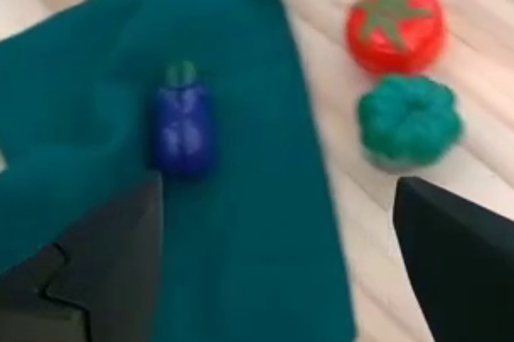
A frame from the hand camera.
camera-frame move from the red tomato at pixel (396, 27) to the teal cloth at pixel (253, 319): 7.7 centimeters left, 14.6 centimeters down and 2.0 centimeters back
For the teal cloth at pixel (253, 319) versus the purple eggplant in the camera frame, the vertical direction is down.
Horizontally in the image, the purple eggplant is, relative to the red tomato at pixel (396, 27), to the left.
